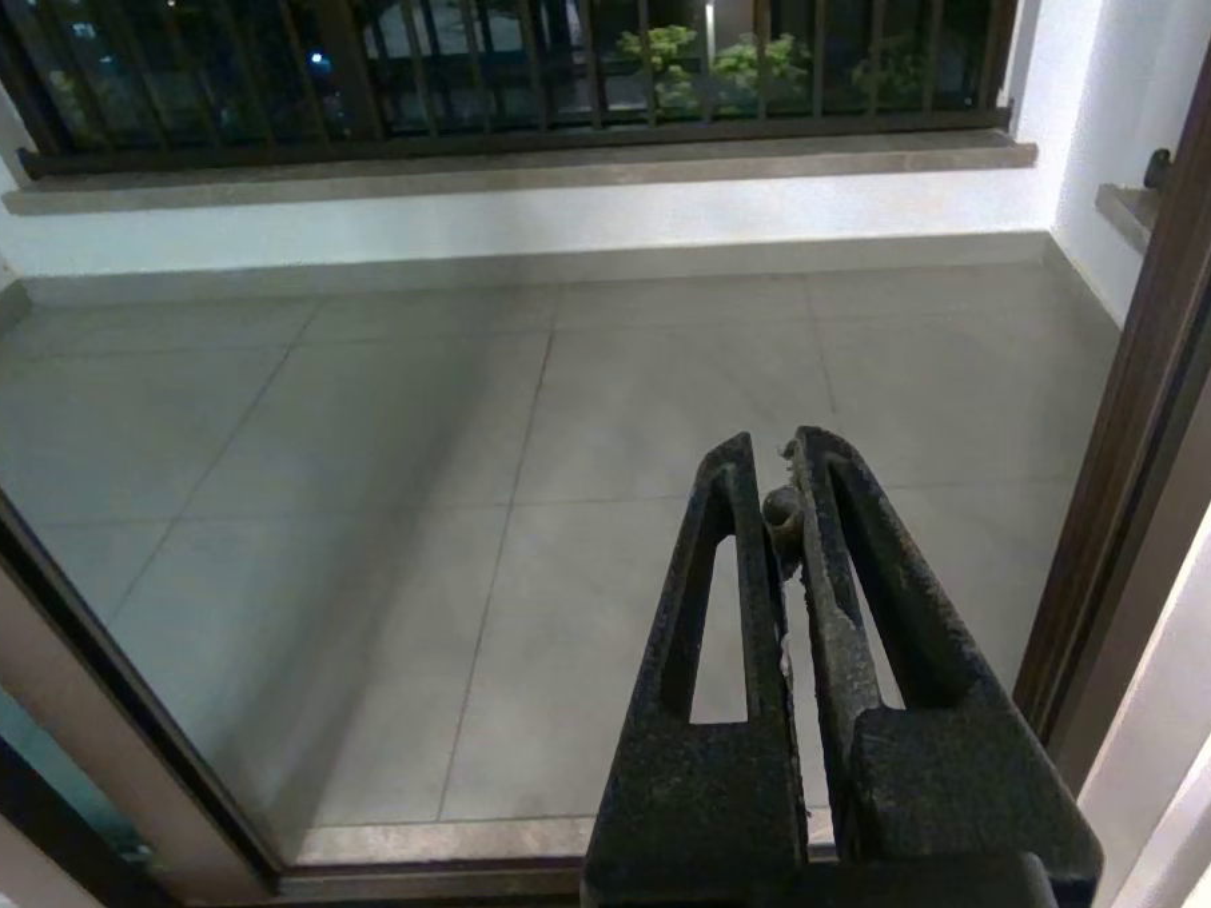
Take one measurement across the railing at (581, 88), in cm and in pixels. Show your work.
True span ≈ 257.2 cm
Opposite edges: (6, 88), (999, 88)
Apparent span = 999 - 6 = 993 px
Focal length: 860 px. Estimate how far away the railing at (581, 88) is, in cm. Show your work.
Distance = focal length · true span / apparent span = 860 · 257.2 / 993 = 222.8 cm
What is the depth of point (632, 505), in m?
1.513
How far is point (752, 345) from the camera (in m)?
1.837
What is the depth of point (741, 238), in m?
2.250
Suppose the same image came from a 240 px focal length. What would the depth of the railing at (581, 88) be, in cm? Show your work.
Distance = focal length · true span / apparent span = 240 · 257.2 / 993 = 62.2 cm
